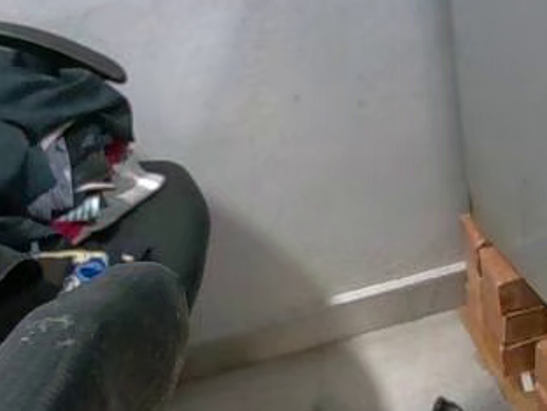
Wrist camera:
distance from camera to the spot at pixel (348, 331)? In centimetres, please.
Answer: 119.7 centimetres
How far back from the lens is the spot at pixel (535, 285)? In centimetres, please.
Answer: 89.7 centimetres
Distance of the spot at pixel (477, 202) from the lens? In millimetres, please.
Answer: 1032 millimetres
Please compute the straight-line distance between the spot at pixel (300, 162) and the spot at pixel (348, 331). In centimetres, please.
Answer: 32.2 centimetres
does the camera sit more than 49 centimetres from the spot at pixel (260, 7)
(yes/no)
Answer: yes
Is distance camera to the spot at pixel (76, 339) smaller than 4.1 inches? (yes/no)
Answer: yes
